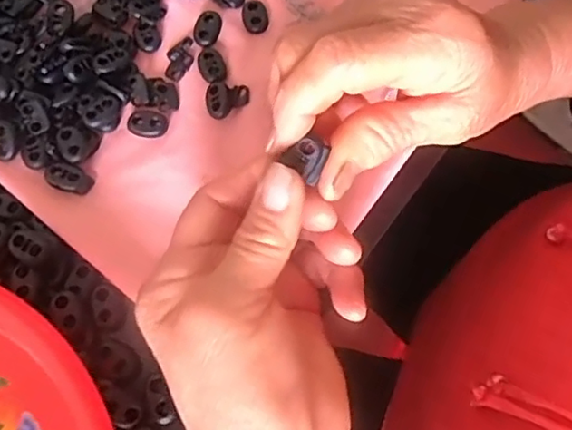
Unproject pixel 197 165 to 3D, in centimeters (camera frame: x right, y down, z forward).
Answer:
(-4.8, -2.7, 31.4)

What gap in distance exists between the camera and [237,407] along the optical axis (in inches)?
8.44

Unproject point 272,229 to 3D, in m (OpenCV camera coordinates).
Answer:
(-0.005, 0.005, 0.229)

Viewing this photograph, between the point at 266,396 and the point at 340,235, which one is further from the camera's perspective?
the point at 340,235

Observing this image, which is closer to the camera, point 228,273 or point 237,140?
point 228,273

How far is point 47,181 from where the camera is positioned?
30.6 cm

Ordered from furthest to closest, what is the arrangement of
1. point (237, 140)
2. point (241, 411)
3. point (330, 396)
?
point (237, 140), point (330, 396), point (241, 411)

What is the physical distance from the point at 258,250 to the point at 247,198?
3.3 centimetres

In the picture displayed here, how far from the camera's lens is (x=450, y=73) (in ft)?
0.72

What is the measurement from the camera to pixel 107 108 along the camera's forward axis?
31.5 cm

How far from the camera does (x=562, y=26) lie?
26.9 cm

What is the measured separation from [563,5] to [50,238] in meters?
0.28

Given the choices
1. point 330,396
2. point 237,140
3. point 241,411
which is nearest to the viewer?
point 241,411

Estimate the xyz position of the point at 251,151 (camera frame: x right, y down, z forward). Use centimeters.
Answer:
(-1.9, -3.4, 31.2)

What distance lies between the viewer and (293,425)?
0.22 m

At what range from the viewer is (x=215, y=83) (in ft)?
1.07

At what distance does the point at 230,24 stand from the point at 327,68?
0.481 feet

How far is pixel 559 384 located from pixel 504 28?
149mm

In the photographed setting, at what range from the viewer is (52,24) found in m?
0.32

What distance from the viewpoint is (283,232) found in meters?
0.23

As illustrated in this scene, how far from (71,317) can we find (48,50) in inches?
5.60

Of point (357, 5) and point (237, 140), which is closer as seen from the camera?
point (357, 5)

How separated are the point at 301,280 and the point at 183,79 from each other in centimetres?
13.8
